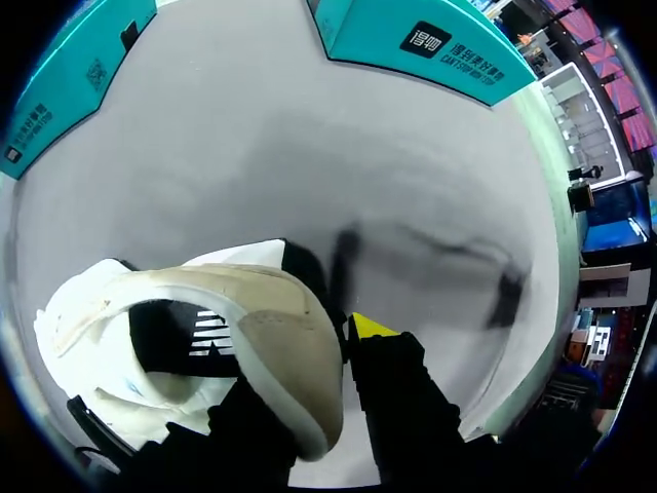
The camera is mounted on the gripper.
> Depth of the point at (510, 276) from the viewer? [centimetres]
The point at (510, 276) sits about 25.3 cm away.
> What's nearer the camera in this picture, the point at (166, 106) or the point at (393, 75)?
Going with the point at (166, 106).
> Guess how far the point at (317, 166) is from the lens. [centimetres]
It's 18.6 cm away.
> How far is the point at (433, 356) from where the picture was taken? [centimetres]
Approximately 19.8 cm.
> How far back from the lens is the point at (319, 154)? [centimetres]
About 18.8 cm from the camera.
